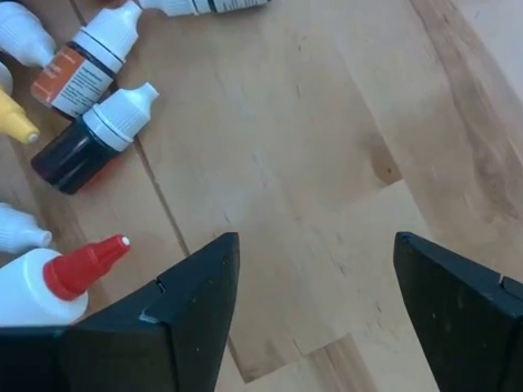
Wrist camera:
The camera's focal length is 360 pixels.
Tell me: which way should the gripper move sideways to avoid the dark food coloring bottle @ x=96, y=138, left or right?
right

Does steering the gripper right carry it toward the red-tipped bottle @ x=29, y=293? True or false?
false

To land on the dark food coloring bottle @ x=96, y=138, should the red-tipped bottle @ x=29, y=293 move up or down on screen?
up

